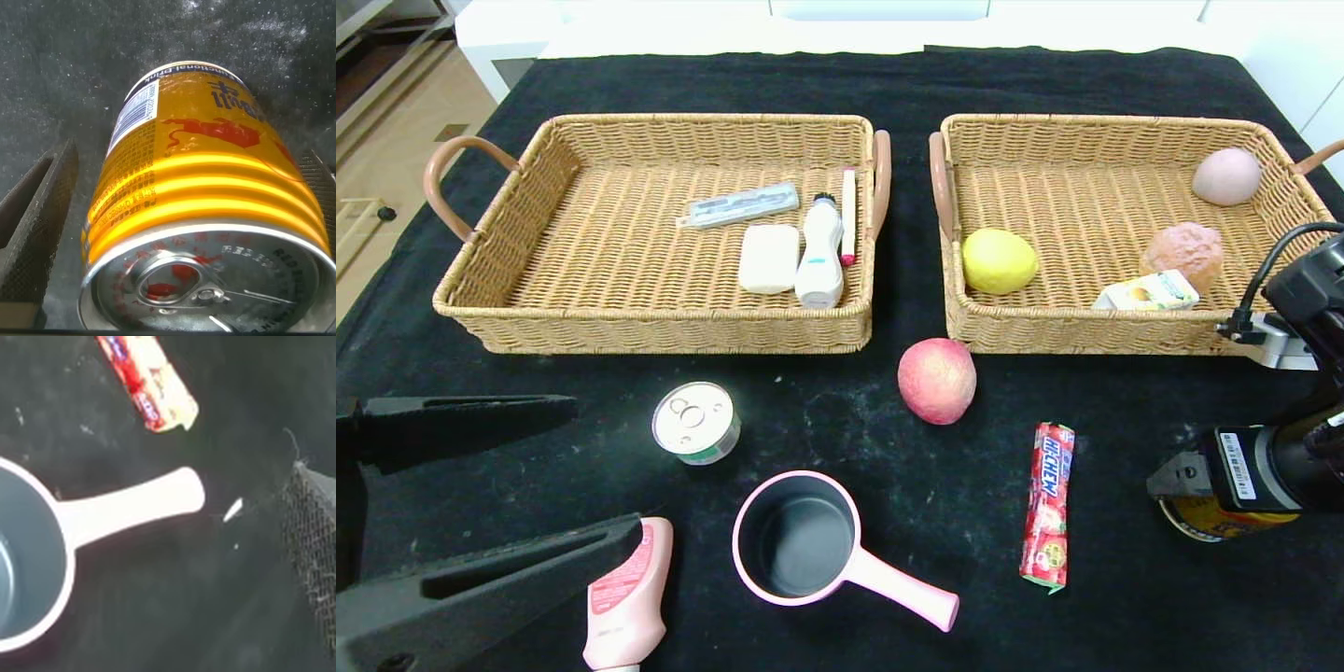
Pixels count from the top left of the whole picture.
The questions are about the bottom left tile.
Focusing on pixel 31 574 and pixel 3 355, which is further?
pixel 3 355

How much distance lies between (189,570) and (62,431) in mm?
108

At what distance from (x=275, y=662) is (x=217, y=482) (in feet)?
0.369

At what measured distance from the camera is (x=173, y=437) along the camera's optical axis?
428mm

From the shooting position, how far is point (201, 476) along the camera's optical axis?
0.430m

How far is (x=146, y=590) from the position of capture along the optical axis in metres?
0.376

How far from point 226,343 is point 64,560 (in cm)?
25.1

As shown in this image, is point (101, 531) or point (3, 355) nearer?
point (101, 531)

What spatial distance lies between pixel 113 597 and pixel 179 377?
0.146m

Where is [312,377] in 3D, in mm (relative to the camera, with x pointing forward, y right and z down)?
(526, 99, -91)

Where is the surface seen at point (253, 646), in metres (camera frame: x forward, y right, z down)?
(0.406, 0.046, 0.082)

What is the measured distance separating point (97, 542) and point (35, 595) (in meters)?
0.069

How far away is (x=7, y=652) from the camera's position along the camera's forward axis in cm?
31.5

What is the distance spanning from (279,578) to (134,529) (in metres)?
0.104

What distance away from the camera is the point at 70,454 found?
37.8 cm

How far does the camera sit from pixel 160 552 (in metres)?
0.391

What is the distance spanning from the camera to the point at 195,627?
0.386m

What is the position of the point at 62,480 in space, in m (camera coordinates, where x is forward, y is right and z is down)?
(0.368, -0.059, -0.013)

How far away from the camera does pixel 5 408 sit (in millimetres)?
363

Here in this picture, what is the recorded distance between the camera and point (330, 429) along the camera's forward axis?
1.693 ft
